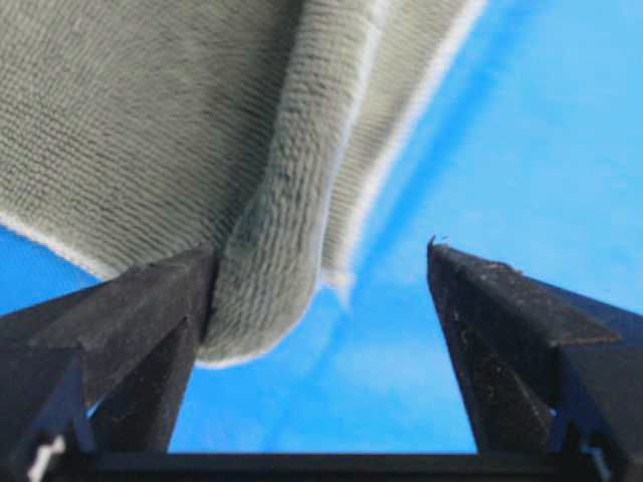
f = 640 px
Distance of the spot at (585,372) from the lens, in m? 0.081m.
Work out whether the spot at (165,233) or the spot at (409,307) is the more distant one. The spot at (409,307).
how far is it the spot at (585,372) to the spot at (409,307)
[m] 0.142m.
what depth is the spot at (71,155) at
[m] 0.176m.
distance camera the spot at (545,321)
[m] 0.096m.
Which is closer to where the photo was taken from, the spot at (22,255) or the spot at (580,17)? The spot at (22,255).
need distance the spot at (545,321) to the spot at (580,17)
[m] 0.163m.
How far is the spot at (22,255) from the spot at (71,155), in m? 0.034m.
